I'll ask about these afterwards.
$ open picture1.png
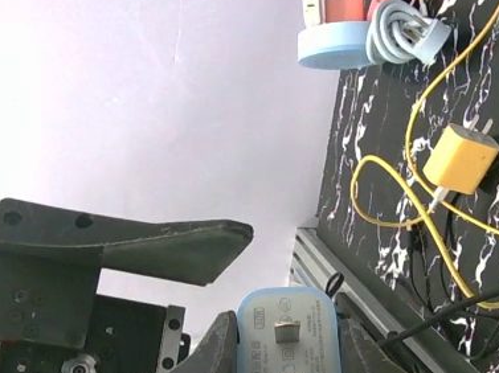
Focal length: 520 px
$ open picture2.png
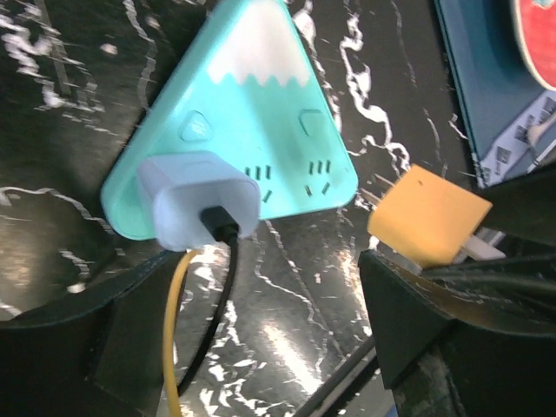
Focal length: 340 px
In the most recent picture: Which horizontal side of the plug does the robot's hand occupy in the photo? right
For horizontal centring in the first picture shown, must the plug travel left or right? left
